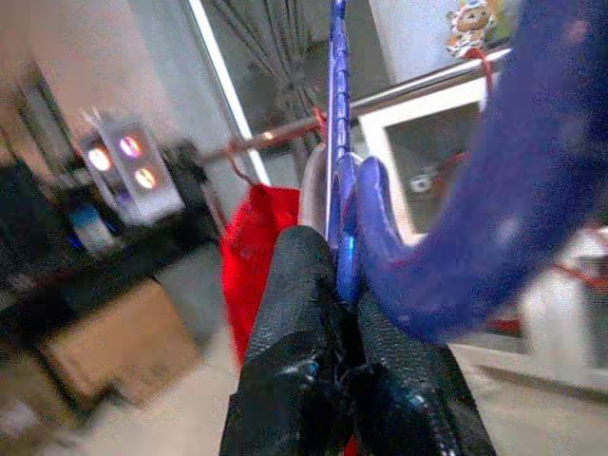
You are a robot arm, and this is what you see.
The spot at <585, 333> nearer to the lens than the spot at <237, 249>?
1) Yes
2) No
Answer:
2
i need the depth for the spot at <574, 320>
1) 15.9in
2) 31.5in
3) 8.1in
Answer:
2
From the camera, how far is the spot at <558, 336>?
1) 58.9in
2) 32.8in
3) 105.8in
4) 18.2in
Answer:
2
